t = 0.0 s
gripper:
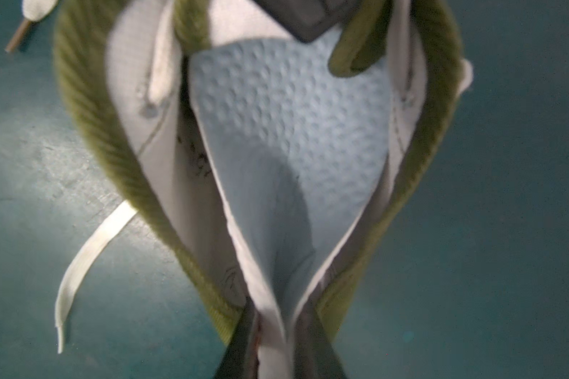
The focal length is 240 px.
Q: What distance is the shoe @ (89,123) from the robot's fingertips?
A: 3.3 inches.
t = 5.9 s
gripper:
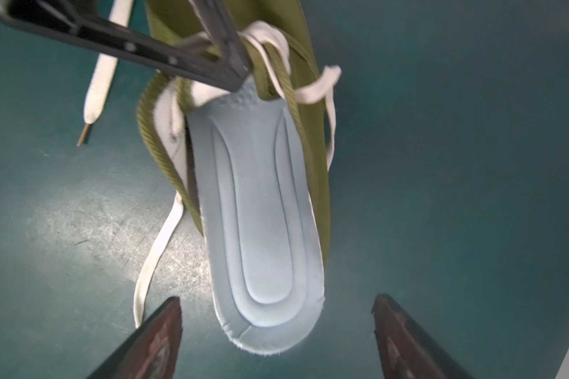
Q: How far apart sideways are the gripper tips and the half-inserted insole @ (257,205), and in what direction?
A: 0.3 inches left.
